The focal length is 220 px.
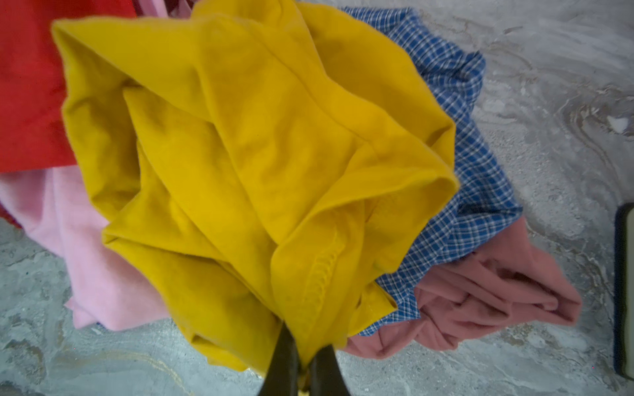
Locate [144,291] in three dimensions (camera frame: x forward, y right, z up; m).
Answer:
(0.140, -0.100, -0.058)

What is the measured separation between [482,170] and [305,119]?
0.395ft

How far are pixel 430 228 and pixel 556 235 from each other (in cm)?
19.5

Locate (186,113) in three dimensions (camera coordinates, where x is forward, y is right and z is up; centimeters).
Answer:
(9.7, -5.1, 3.3)

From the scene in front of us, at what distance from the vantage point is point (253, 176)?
0.283ft

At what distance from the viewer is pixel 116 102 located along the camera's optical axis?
10.0 cm

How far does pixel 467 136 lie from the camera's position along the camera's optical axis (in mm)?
135

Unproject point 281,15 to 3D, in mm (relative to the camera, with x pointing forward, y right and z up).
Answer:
(155, -14, 117)

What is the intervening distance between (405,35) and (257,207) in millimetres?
151

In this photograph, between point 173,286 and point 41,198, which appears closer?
point 173,286

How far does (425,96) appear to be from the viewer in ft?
0.416

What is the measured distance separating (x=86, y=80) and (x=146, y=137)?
0.095 ft

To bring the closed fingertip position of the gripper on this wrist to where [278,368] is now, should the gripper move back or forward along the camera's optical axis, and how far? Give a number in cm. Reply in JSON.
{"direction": "back", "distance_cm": 3.2}

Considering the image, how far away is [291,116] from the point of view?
0.091 metres

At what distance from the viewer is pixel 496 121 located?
245 mm

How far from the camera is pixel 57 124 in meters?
0.113

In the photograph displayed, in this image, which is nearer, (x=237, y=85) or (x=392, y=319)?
(x=237, y=85)

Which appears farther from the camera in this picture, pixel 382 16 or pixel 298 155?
pixel 382 16

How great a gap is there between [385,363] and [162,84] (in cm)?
27.0

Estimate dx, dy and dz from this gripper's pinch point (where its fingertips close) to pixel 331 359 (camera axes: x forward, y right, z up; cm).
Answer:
(-2.9, 1.0, 0.5)

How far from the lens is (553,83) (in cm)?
24.7

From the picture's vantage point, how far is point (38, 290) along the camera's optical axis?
0.786 ft

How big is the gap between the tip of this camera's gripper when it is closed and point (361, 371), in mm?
175

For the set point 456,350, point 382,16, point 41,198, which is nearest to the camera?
point 41,198

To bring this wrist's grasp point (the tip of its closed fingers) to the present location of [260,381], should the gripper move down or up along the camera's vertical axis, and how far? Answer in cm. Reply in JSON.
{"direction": "down", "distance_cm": 12.3}

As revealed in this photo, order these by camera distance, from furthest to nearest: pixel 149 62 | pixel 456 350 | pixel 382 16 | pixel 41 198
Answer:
pixel 456 350 → pixel 382 16 → pixel 41 198 → pixel 149 62
